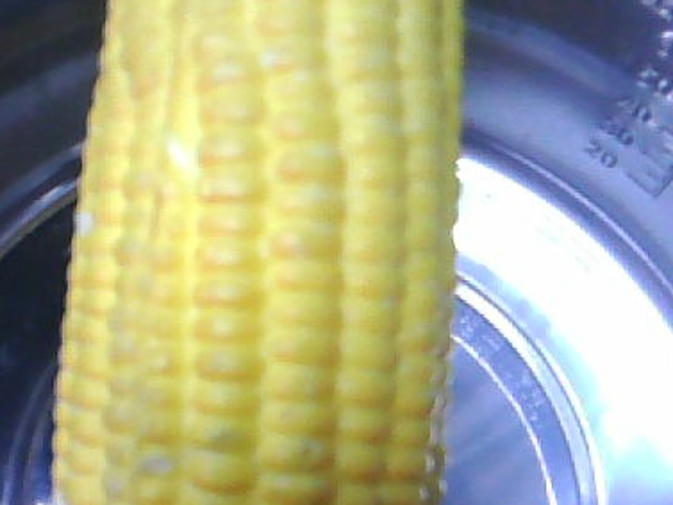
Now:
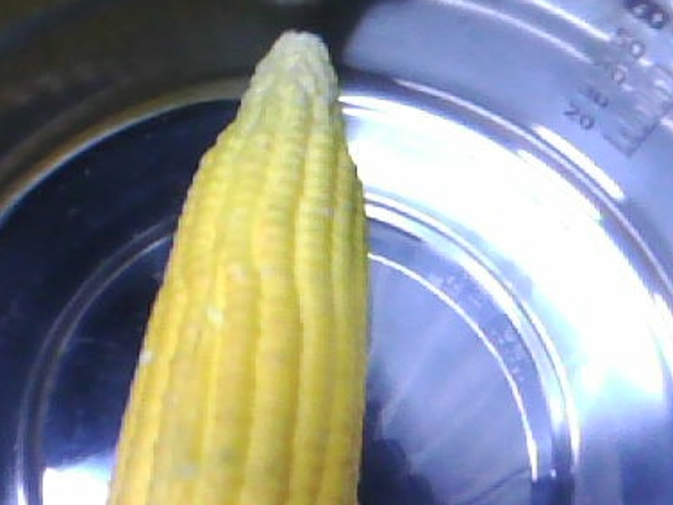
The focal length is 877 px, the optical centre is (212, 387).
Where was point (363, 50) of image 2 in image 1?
hidden
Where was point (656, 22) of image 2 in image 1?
out of view
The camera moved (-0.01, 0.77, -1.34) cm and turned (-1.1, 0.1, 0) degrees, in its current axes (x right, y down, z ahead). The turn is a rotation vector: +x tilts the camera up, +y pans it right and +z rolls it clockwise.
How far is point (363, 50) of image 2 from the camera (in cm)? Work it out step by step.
Match in image 1: hidden, so can't triangulate
Depth by eye ≈ 20.4 cm
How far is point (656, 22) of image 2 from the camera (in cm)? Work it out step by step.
Match in image 1: out of view, so can't triangulate
Depth by eye ≈ 16.8 cm
